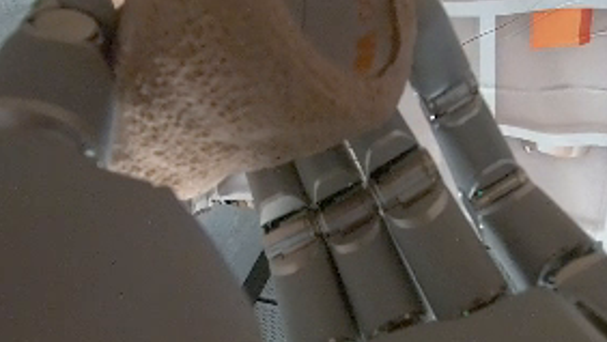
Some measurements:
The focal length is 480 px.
Depth of the spot at pixel (500, 37) from the viewer? (Unit: meters) Answer: 0.570 metres.
What is the Euclidean distance between the spot at pixel (491, 46) and the spot at pixel (472, 149)? (Unit: meters) Answer: 0.510 metres.
Is the spot at pixel (302, 237) or the spot at pixel (463, 26) the nearer one? Answer: The spot at pixel (302, 237).
Find the depth of the spot at pixel (569, 110). (Unit: meters) Answer: 0.584 metres.
Along the optical axis, what's the offset from the spot at pixel (472, 149) to the spot at pixel (491, 46)? (Unit: meters) Answer: 0.455 metres.
